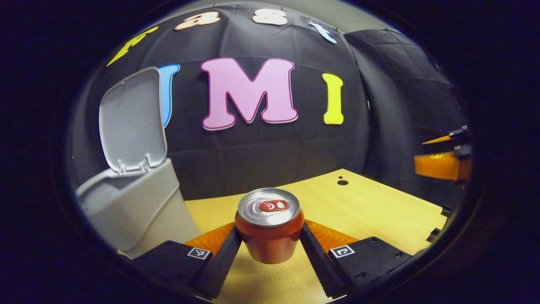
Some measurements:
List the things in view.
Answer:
Red can, gripper fingers, wooden table, grey bin, colourful letters, black curtain
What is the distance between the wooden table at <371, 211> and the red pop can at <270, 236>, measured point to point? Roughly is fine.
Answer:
About 0.47m.
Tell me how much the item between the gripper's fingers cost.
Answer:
I can't tell its price from the photo.
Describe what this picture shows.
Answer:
A gripper's two fingers are around a red drink can at a wooden table, with a grey open-lidded bin to the left and colourful letters on a black curtain behind.
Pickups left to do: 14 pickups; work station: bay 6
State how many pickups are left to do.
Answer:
There are 14 pickups left to do.
